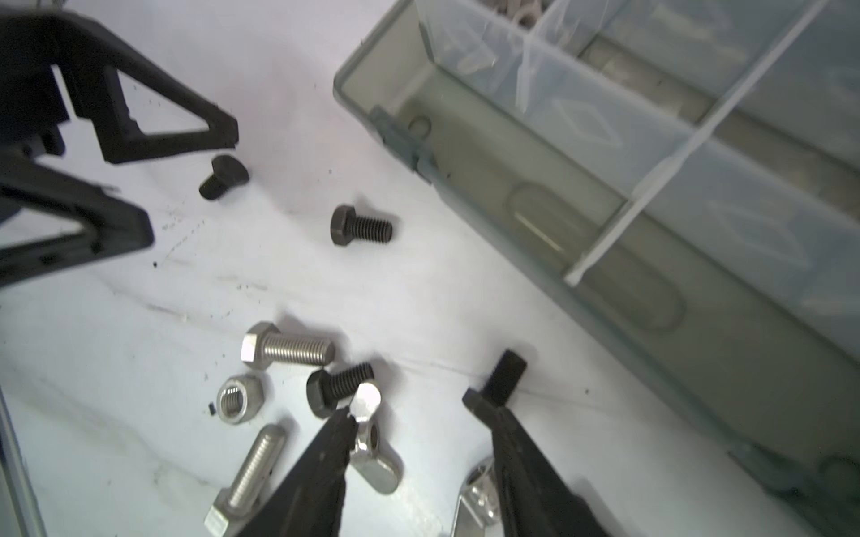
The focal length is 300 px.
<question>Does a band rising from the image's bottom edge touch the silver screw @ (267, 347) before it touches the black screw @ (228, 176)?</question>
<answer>Yes</answer>
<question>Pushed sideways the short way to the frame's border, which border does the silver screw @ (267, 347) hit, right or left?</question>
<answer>Left</answer>
